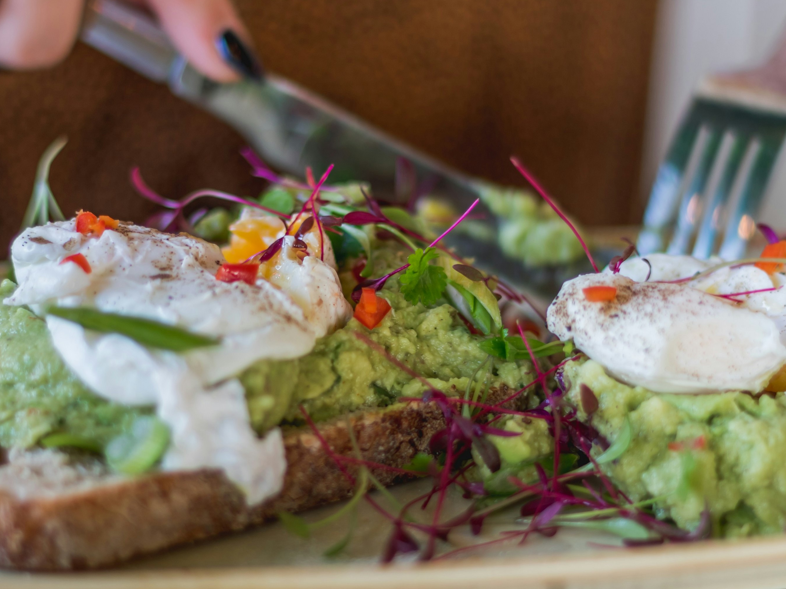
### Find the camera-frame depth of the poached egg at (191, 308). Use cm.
16.6 centimeters

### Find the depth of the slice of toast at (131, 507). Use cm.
16.0 centimeters

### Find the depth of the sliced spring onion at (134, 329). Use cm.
15.9 centimeters

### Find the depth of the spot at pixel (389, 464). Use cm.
18.9 centimeters

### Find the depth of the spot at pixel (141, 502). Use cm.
16.0 centimeters

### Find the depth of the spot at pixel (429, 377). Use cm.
18.9 centimeters

